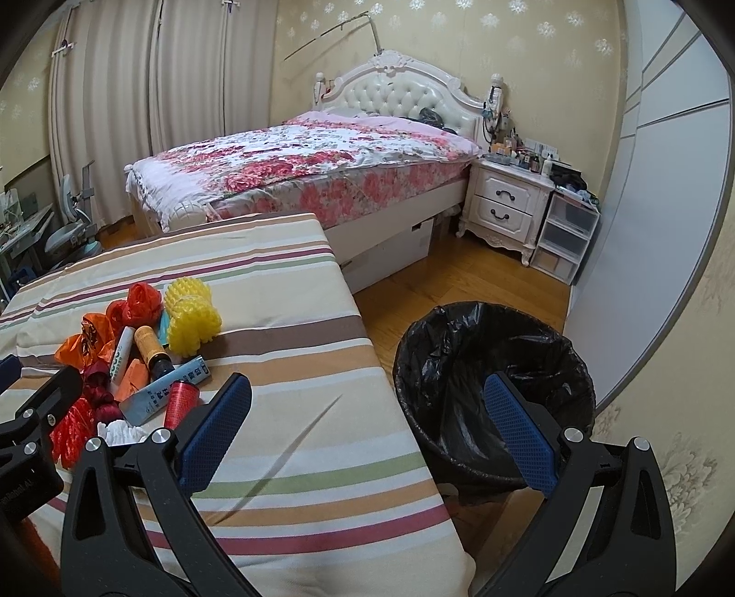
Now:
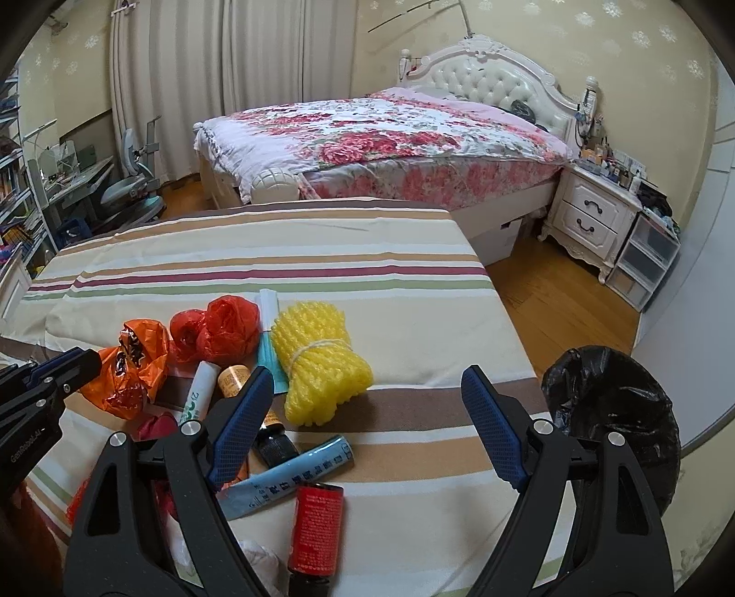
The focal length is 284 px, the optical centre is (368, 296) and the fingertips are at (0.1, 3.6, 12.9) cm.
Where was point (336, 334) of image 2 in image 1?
[197, 293]
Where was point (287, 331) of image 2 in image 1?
[170, 295]
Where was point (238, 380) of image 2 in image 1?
[144, 333]
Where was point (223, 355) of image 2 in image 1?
[137, 318]
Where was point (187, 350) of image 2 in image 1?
[117, 324]
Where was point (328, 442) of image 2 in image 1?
[191, 360]
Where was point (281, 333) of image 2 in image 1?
[168, 298]
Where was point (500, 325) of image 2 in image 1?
[334, 285]
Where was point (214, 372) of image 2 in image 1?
[132, 331]
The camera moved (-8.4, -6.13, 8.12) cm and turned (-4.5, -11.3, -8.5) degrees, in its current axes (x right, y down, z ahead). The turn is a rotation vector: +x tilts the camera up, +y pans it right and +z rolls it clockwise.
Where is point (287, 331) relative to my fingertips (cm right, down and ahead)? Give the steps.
Same point in image 1: (170, 295)
Lens distortion: too large to triangulate
Depth by eye ~ 15.8 cm
Right of the camera ~ -4.7 cm
Down from the camera ~ 2.0 cm
Offset = (right, down, depth) - fingertips = (-4.7, 2.0, 15.8) - (0.1, 3.6, 12.9) = (-4.8, -1.6, 2.9) cm
Would closing now pinch that exact spot? no
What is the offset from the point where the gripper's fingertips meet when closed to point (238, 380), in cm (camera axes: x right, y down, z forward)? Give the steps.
Same point in image 1: (144, 333)
Lens distortion: too large to triangulate
Depth by eye ~ 15.2 cm
Right of the camera ~ -7.9 cm
Down from the camera ~ 5.1 cm
Offset = (right, down, depth) - fingertips = (-7.9, 5.1, 15.2) - (0.1, 3.6, 12.9) = (-8.0, 1.5, 2.3) cm
Would closing now pinch that exact spot? no
